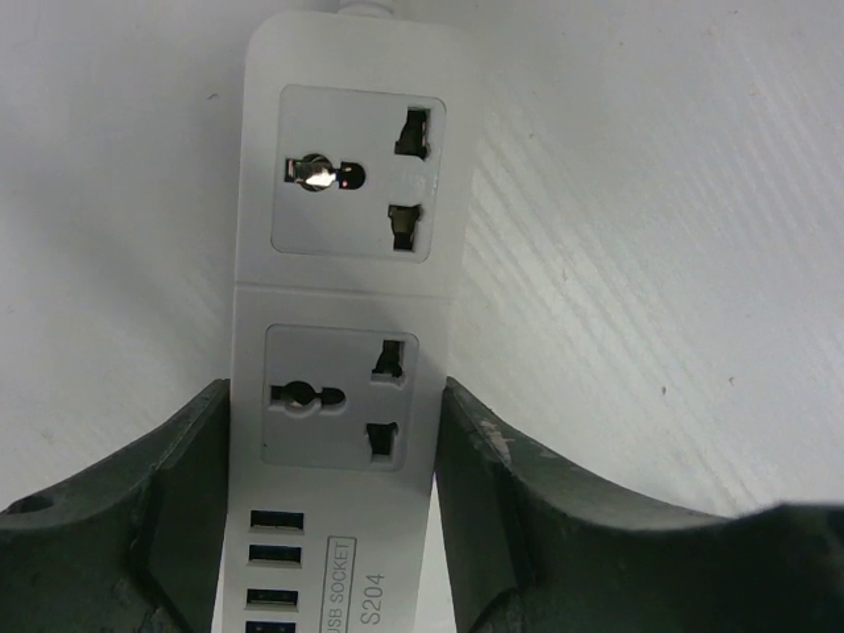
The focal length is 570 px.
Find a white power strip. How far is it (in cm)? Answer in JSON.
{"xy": [363, 118], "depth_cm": 12.0}
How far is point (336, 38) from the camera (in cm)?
11.6
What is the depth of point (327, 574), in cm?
14.6
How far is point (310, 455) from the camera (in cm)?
13.7
